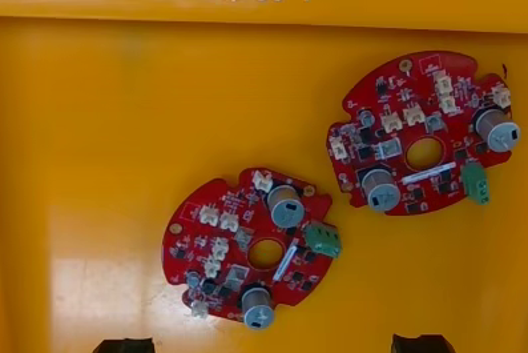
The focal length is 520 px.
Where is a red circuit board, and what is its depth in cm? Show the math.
Position in the image: (402, 103)
Endpoints: (329, 133), (476, 133)
Span in pixels = 476 − 329 = 147 px
Physical span ≈ 7.4 cm
Distance = focal length × physical span / span in pixels = 520 × 7.4 / 147 = 26.2 cm
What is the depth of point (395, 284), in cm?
29.5
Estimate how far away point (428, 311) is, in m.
0.30
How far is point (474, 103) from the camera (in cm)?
25.1
